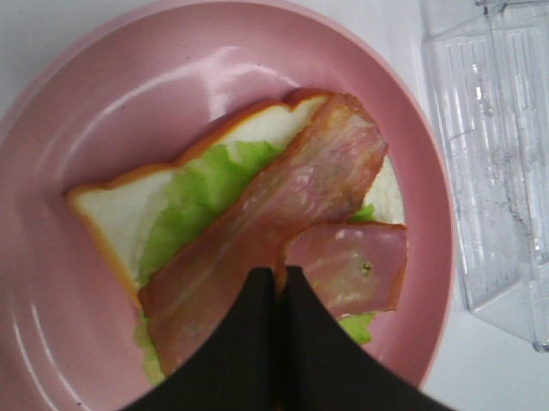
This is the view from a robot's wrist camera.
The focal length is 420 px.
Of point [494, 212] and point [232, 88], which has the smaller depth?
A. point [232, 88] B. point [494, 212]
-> A
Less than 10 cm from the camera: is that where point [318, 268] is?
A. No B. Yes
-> A
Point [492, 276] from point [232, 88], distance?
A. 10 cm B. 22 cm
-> B
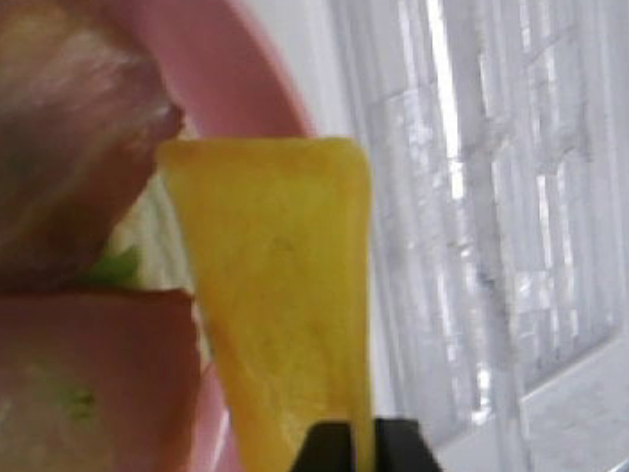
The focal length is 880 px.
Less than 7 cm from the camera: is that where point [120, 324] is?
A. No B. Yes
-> A
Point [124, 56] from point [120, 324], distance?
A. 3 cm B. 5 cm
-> B
